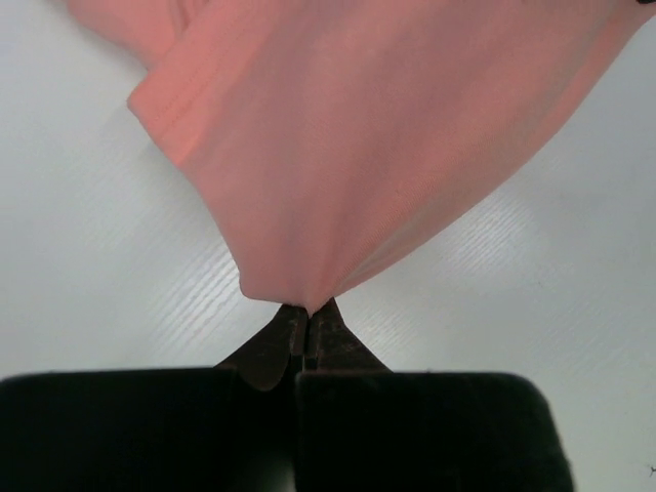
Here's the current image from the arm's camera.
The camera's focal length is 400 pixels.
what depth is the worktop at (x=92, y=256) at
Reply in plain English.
It's roughly 27.0 centimeters from the lens.
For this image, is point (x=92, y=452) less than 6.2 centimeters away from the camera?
yes
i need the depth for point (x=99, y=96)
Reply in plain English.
25.7 centimeters.
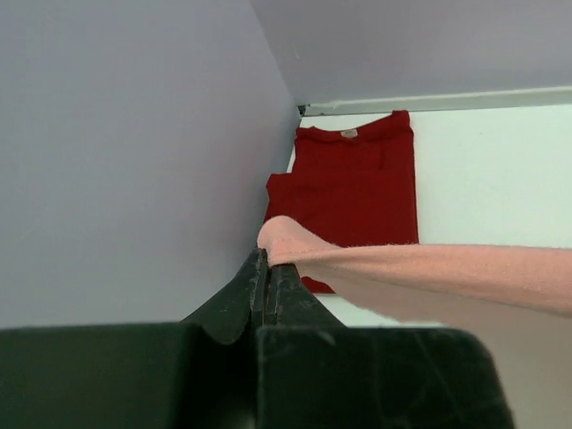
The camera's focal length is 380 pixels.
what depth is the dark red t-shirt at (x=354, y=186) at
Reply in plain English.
It's roughly 53.5 centimeters from the lens.
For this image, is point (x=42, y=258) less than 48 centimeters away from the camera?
yes
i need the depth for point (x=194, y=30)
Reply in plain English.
43.7 centimeters.
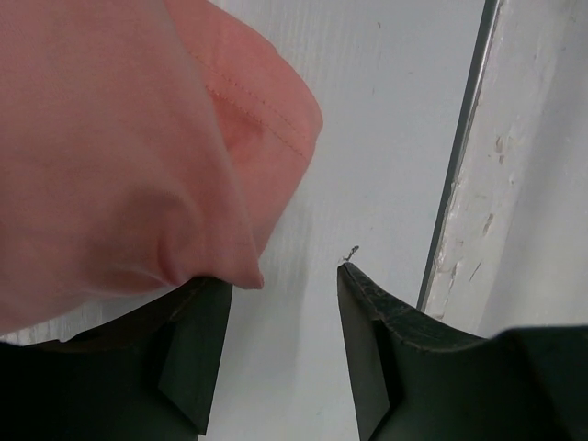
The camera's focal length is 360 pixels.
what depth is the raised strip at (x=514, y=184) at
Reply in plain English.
It's roughly 26.8 centimeters from the lens.
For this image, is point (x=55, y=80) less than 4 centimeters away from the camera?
no
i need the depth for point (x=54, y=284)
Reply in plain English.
10.4 centimeters.
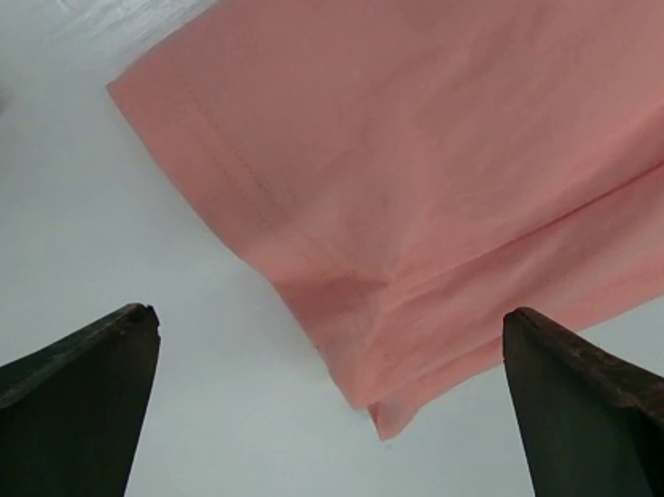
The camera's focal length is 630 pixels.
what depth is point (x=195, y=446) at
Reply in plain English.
It's roughly 30.1 centimeters from the lens.
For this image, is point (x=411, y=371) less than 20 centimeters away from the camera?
no
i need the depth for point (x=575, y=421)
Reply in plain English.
10.1 centimeters.
